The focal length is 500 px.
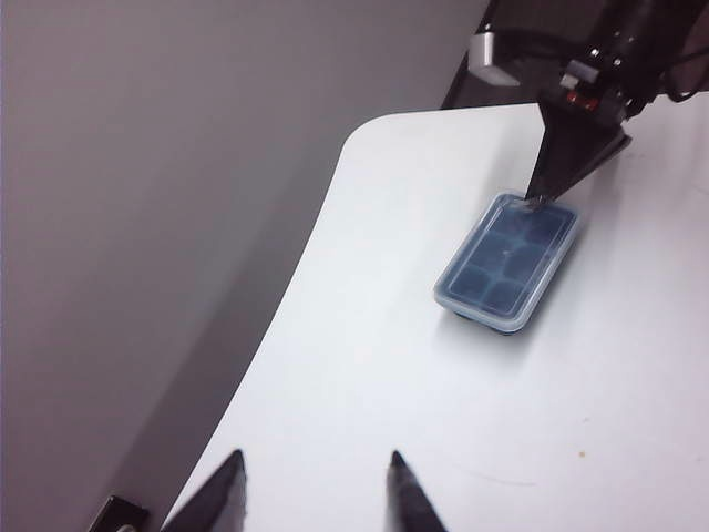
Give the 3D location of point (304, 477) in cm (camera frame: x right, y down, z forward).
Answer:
(-4.1, 14.5, 34.8)

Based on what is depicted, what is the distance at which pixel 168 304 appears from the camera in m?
0.74

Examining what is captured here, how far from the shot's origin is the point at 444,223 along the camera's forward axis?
1.508ft

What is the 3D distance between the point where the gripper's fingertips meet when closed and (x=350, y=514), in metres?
0.26

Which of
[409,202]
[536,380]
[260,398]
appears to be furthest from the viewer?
[409,202]

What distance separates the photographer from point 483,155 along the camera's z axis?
1.645 ft

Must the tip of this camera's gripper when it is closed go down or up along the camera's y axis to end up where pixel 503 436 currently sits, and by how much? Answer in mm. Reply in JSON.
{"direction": "down", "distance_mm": 69}

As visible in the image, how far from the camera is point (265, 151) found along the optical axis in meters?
0.89

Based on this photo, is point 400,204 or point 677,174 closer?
point 677,174

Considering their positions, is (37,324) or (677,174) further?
(37,324)

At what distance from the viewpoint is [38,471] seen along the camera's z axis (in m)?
0.59

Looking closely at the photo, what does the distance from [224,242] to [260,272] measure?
0.11m

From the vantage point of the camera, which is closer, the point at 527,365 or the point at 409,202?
the point at 527,365

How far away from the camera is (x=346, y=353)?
403 millimetres

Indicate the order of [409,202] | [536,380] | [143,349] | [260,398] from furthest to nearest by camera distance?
[143,349] > [409,202] > [260,398] > [536,380]

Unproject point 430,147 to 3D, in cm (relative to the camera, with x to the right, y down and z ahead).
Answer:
(7.1, -12.8, 53.9)

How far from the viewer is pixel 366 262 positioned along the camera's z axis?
1.516 ft

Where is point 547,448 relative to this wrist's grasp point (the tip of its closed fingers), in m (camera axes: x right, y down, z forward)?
(0.121, 0.072, 0.212)

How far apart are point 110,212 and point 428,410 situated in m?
0.50

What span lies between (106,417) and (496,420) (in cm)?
55.2

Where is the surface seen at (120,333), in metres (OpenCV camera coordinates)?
(-0.323, 0.087, 0.671)

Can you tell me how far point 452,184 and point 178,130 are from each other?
43.9 cm

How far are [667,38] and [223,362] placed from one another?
29.15 inches

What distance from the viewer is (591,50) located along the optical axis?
328 millimetres

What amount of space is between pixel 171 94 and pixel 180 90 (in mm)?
19

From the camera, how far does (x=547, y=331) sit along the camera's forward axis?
0.36 m

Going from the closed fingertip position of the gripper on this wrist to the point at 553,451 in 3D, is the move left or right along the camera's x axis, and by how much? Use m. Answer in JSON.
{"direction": "right", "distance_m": 0.124}
